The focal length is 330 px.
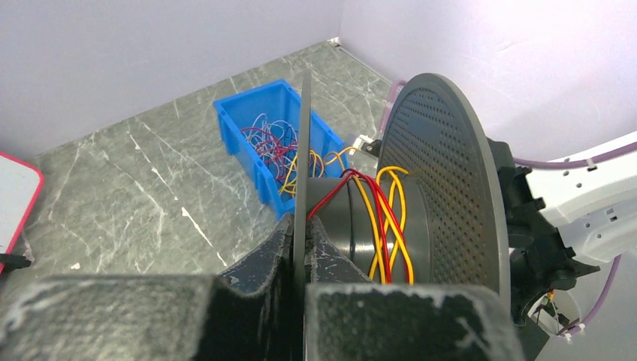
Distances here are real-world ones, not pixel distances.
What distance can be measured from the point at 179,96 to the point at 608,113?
0.875 meters

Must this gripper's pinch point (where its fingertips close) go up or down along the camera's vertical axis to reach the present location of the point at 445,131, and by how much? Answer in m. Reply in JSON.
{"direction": "up", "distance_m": 0.041}

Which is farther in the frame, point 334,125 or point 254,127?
point 334,125

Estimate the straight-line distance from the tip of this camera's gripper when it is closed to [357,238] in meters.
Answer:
0.031

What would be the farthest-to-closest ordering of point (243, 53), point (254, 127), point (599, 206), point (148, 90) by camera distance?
point (243, 53) → point (148, 90) → point (254, 127) → point (599, 206)

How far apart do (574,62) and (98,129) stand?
0.938m

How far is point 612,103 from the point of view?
576 mm

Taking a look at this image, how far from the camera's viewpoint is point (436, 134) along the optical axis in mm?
158

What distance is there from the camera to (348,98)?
2.674 ft

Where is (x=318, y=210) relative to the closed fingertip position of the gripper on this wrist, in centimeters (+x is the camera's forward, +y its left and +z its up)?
(1.9, -0.7, 0.3)

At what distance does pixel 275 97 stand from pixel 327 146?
0.162 meters

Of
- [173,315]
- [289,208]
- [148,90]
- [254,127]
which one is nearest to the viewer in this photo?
[173,315]

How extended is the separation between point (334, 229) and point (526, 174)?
0.310 m

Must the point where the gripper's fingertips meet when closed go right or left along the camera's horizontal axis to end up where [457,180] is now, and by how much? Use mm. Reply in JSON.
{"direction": "right", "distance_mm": 66}

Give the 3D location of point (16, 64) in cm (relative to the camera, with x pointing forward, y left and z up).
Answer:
(51.5, 48.3, 18.9)

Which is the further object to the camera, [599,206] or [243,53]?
[243,53]

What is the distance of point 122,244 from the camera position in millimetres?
532

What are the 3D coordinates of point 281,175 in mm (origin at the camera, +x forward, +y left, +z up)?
(637, 71, 14)

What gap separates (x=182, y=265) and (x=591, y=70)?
0.787 m

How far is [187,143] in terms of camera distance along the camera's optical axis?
67.4 cm

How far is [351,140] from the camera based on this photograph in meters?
0.728

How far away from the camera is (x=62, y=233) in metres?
0.532

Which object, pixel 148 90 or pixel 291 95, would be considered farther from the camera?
pixel 148 90

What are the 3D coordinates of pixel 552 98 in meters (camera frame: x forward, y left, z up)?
(0.641, -0.469, 0.169)

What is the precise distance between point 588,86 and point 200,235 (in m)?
0.750

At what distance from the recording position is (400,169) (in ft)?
0.643

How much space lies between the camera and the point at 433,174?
16.0cm
